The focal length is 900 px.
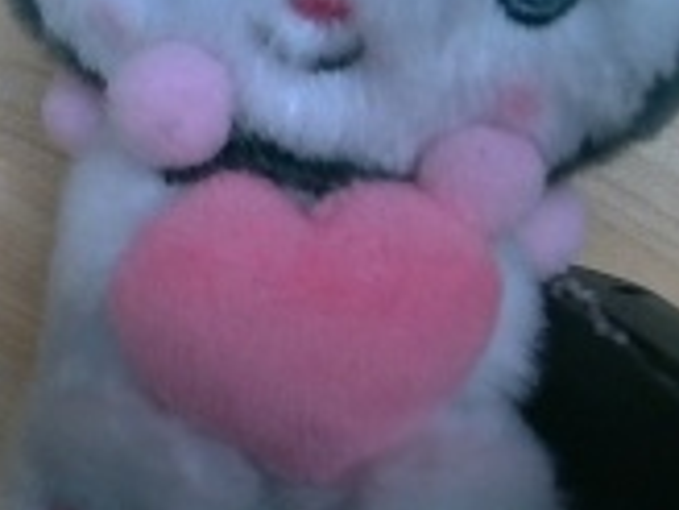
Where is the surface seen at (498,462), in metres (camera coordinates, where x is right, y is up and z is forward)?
(0.014, -0.019, 0.087)

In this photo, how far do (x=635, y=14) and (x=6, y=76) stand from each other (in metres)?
0.074

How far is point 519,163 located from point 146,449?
0.040 m

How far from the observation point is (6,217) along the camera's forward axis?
0.379ft

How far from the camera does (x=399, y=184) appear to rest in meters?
0.082

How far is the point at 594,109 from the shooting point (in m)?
0.084

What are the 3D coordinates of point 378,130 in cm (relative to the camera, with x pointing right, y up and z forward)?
(0.3, 1.1, 8.1)

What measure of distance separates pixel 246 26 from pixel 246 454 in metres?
0.037

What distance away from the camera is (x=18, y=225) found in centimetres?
11.6

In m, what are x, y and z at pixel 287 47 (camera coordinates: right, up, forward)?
(-0.005, 0.018, 0.078)

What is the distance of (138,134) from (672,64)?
0.045 meters

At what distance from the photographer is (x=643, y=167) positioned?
0.438ft

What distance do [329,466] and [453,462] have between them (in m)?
0.012

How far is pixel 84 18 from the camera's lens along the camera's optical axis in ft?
0.260

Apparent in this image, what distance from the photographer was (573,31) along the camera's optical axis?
8.0 cm

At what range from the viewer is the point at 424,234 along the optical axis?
0.259 ft

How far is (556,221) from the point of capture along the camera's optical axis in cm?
8.0

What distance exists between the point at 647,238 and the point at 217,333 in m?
0.080
